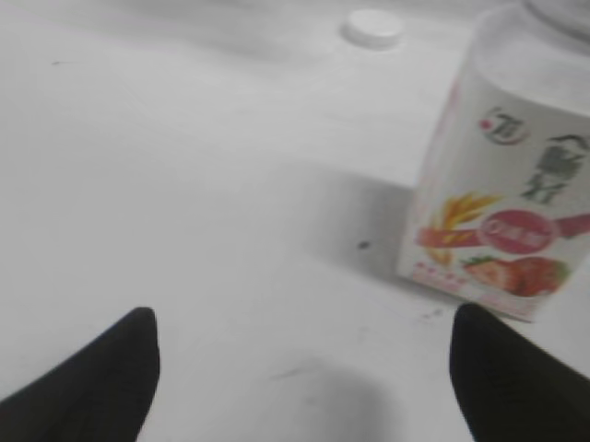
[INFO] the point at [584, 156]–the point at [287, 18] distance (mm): 215
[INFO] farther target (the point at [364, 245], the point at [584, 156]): point at [364, 245]
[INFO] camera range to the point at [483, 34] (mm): 132
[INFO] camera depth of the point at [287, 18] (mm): 289
